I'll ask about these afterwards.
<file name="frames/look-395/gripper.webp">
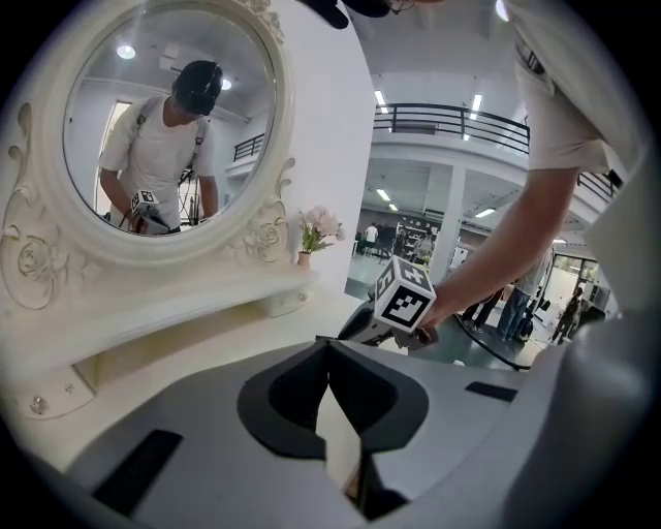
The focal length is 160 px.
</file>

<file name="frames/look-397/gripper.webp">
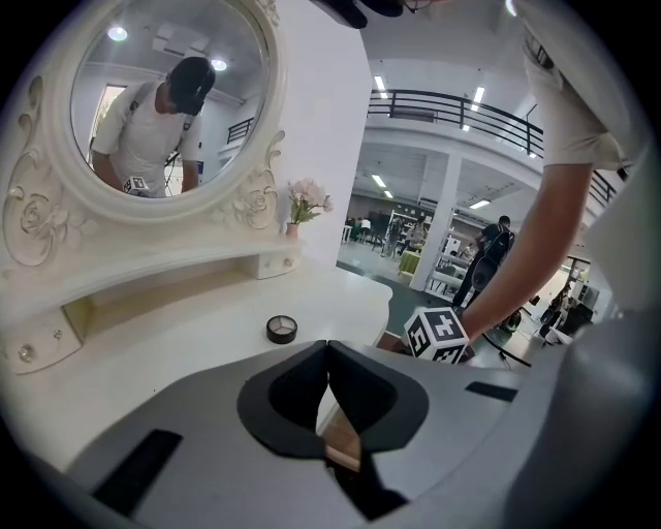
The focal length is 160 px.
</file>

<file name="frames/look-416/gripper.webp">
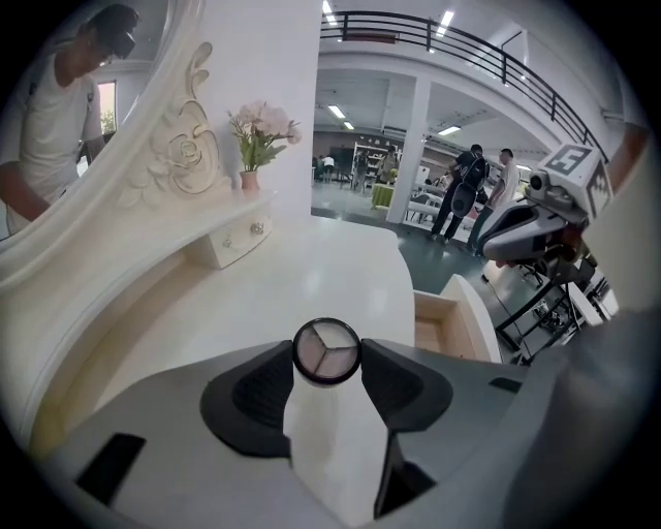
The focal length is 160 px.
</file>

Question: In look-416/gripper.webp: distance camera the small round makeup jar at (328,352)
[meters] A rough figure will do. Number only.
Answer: 0.09

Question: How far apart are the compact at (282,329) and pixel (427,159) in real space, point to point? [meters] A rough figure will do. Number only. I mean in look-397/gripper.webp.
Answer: 3.54

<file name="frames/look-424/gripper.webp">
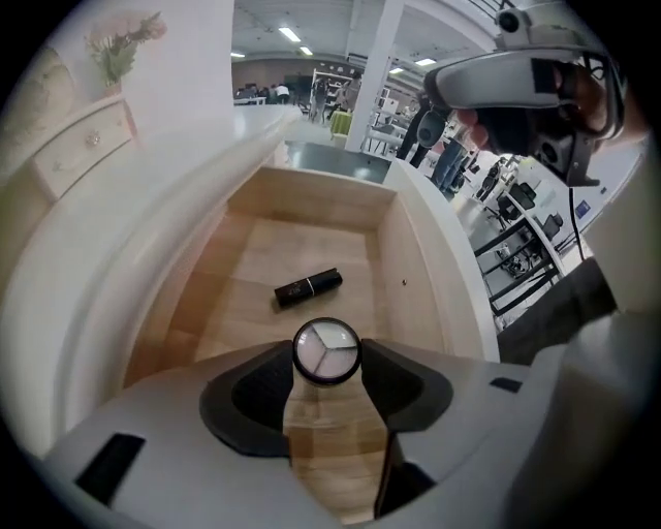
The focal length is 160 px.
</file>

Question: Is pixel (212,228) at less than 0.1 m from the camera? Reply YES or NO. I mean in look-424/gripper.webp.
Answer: NO.

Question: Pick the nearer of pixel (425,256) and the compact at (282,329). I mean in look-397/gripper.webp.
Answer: compact at (282,329)

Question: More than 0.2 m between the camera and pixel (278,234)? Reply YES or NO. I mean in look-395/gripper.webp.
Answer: YES.

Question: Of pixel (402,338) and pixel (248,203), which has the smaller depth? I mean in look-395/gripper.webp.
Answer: pixel (402,338)

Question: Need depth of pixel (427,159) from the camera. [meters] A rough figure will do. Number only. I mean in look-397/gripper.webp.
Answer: 2.30

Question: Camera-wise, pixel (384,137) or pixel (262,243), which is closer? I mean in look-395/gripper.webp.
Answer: pixel (262,243)

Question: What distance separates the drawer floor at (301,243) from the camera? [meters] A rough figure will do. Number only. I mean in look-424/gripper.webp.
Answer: 0.21

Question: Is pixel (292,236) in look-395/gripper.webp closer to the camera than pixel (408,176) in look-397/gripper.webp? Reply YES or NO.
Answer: YES.

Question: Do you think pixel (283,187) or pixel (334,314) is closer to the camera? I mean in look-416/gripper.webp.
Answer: pixel (334,314)

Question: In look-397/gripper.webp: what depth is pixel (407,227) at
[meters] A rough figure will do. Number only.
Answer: 3.71

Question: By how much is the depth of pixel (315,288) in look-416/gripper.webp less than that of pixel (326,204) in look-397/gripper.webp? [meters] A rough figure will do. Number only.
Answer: 0.29

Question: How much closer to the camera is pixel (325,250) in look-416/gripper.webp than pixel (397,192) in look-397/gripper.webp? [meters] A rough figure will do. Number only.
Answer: 3.39

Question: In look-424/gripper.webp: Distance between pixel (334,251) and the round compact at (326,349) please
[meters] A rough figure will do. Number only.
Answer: 0.14

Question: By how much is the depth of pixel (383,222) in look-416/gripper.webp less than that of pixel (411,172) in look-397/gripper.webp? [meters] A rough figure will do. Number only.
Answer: 0.50

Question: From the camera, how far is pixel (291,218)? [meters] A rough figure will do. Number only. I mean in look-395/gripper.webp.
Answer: 0.47

